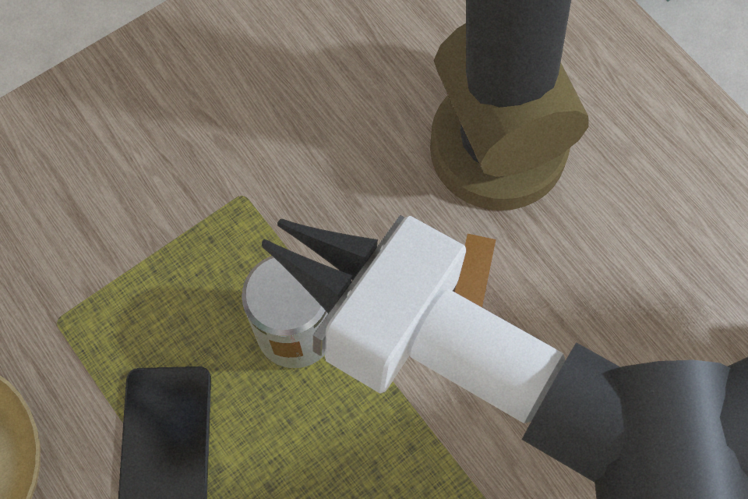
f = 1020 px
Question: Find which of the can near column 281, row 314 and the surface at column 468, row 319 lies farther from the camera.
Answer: The can near column 281, row 314.

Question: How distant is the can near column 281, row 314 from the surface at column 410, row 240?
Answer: 12.2 inches.

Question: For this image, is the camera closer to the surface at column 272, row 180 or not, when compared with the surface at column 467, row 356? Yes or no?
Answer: No.

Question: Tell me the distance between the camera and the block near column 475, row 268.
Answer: 37.1 inches.

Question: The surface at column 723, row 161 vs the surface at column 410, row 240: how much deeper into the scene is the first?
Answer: 18.0 inches.

